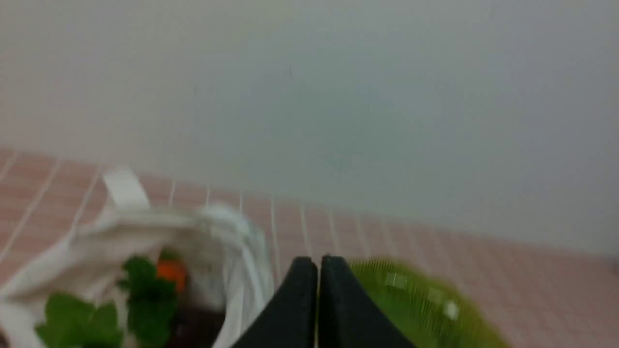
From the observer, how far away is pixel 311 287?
0.096 metres

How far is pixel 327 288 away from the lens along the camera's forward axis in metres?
0.098

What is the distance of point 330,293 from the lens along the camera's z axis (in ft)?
0.311

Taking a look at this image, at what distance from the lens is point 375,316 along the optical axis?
0.085 metres

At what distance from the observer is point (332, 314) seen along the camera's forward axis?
0.297 ft

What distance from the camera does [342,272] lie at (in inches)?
4.08

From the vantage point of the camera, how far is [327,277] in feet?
0.333
